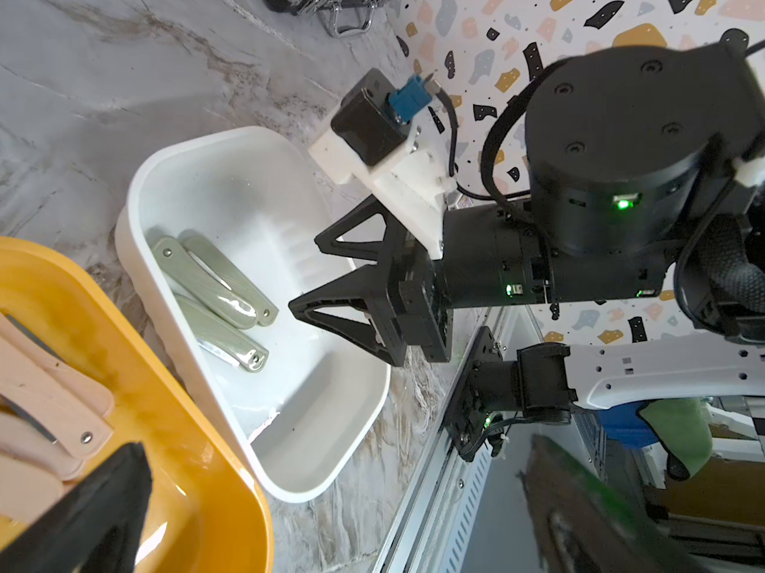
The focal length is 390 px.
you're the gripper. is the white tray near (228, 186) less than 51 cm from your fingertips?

yes

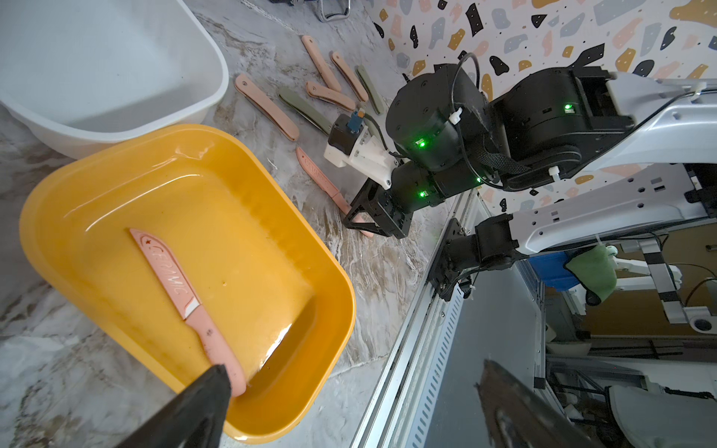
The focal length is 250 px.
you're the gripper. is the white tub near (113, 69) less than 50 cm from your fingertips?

yes

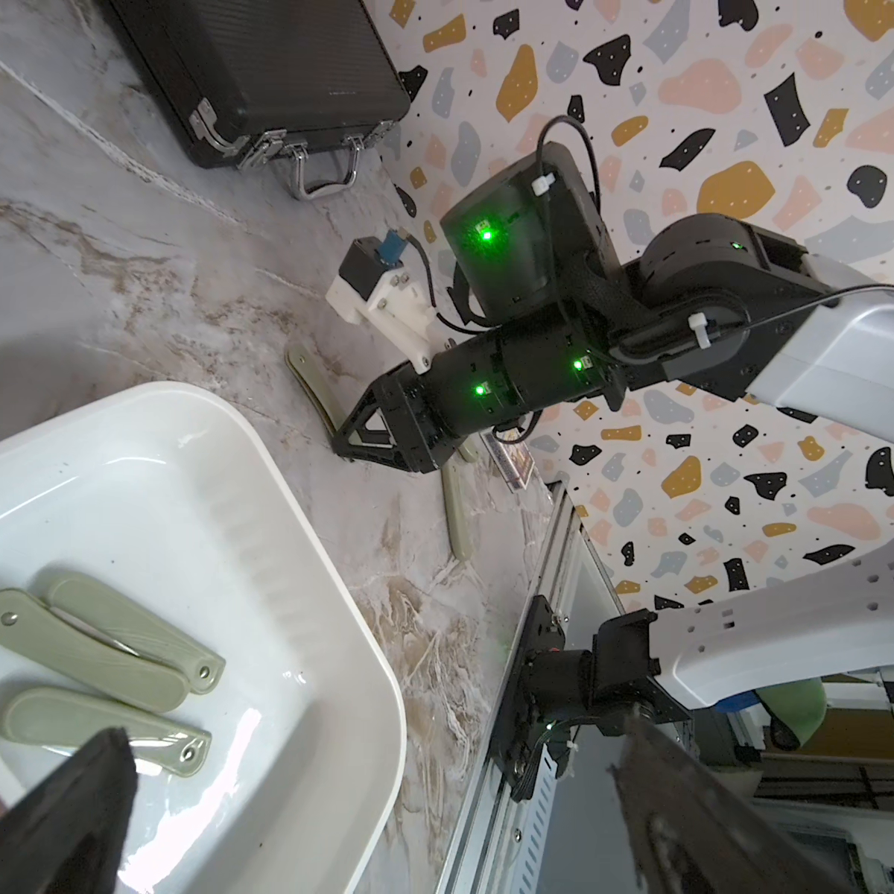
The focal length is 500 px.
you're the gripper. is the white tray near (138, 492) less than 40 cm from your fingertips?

yes

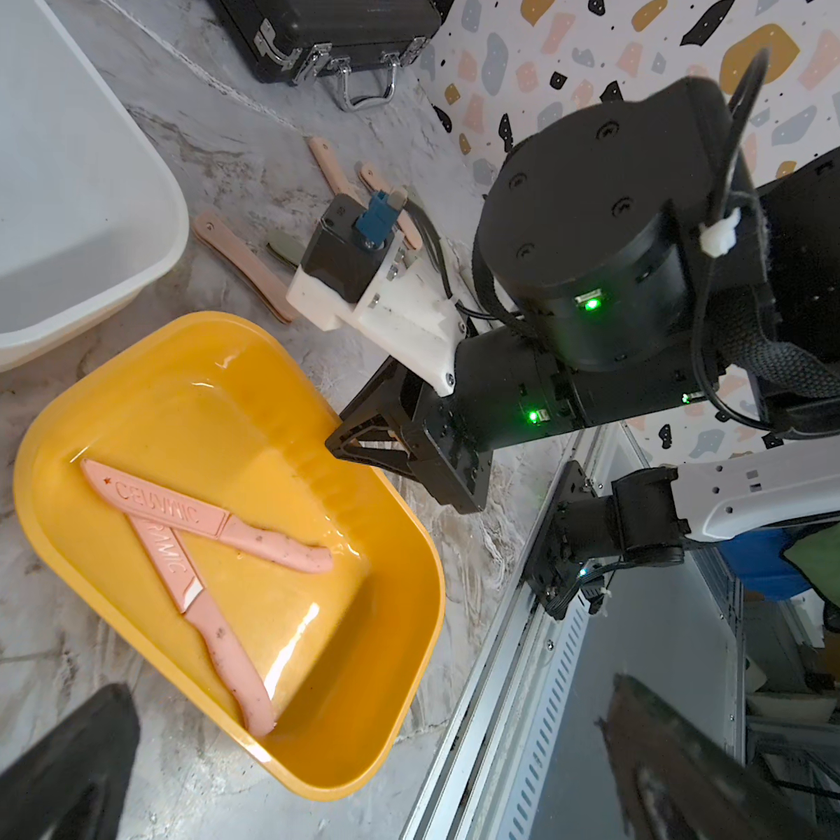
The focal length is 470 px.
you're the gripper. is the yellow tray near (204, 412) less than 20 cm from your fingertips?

no

